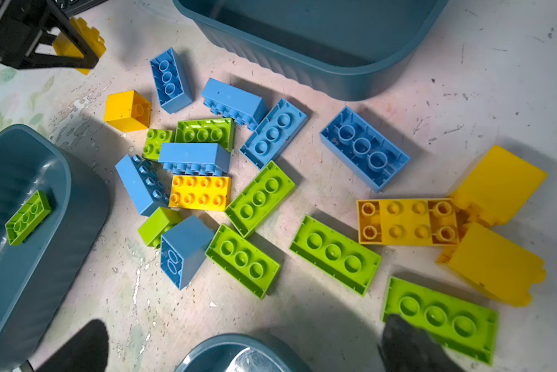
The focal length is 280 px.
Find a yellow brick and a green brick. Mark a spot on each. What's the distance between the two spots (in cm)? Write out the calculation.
Yellow brick: pixel (198, 192), depth ≈ 28.0 cm
Green brick: pixel (461, 324), depth ≈ 18.7 cm
Gap across the image ≈ 20.4 cm
Depth gap = 28.0 - 18.7 = 9.3 cm
Total distance = √(gap across the image² + depth gap²) = √(20.4² + 9.3²) = 22.4 cm
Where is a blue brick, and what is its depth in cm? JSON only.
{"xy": [353, 140], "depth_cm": 23.3}
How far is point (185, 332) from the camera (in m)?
0.26
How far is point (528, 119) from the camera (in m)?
0.21
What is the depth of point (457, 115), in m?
0.23
